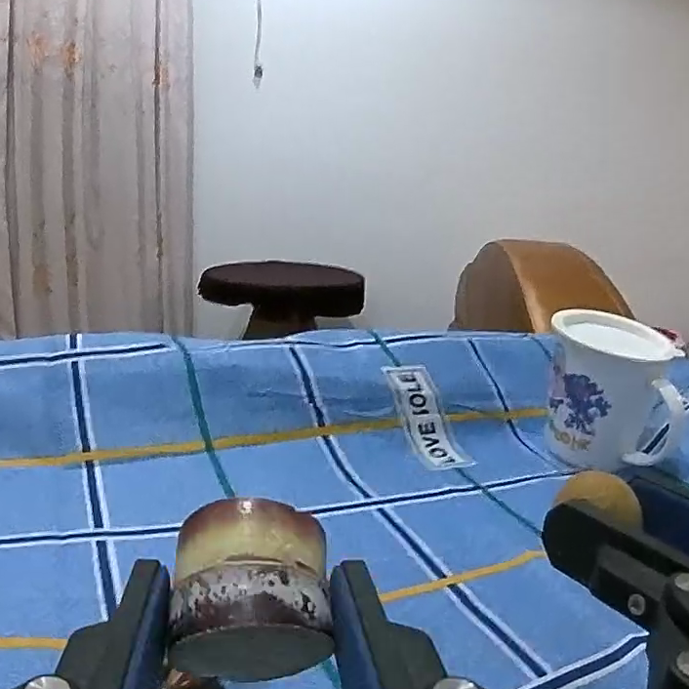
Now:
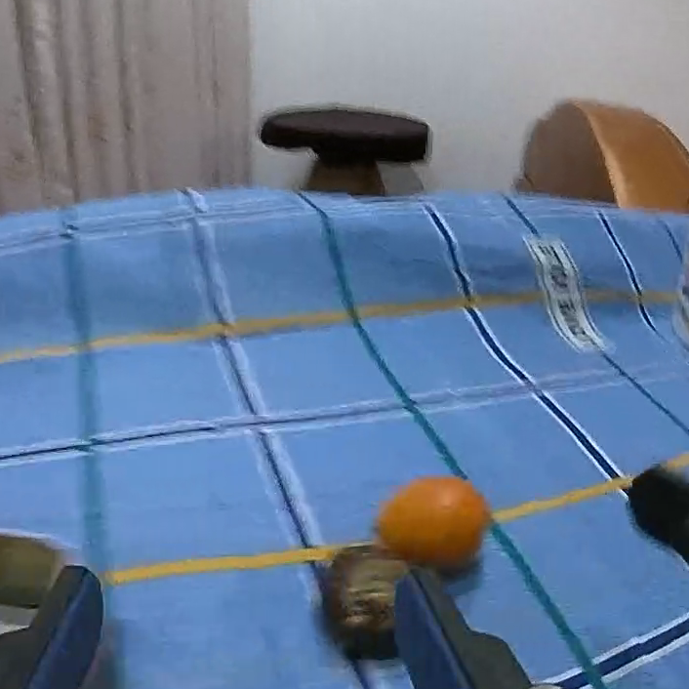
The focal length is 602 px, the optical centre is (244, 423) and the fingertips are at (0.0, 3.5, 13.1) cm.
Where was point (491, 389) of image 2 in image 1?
[331, 507]
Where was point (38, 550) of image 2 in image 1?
out of view
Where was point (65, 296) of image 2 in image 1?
out of view
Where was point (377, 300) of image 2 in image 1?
[232, 431]
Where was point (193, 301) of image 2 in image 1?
[65, 430]
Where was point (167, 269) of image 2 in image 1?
[44, 402]
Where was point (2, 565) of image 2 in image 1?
out of view
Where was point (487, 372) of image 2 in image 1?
[331, 492]
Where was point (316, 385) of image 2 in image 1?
[161, 504]
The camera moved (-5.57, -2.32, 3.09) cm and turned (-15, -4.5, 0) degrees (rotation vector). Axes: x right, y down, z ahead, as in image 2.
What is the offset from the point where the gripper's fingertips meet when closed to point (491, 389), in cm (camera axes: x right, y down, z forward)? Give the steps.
In image 1: (331, 507)
Lens distortion: too large to triangulate
Depth by eye ≈ 29.8 cm
Right of the camera ≈ 13.0 cm
Down from the camera ≈ -1.8 cm
Offset = (right, down, depth) - fingertips = (13.0, -1.8, 29.8) - (0.0, 3.5, 13.1) = (13.0, -5.3, 16.7) cm
Between the fingers? no
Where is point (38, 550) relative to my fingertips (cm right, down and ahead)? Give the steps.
In image 1: out of view, so can't triangulate
Depth by eye ≈ 16.9 cm
Right of the camera ≈ -6.1 cm
Down from the camera ≈ 3.8 cm
Offset = (right, down, depth) - fingertips = (-6.1, 3.8, 16.9) - (0.0, 3.5, 13.1) = (-6.1, 0.3, 3.8) cm
Between the fingers? no
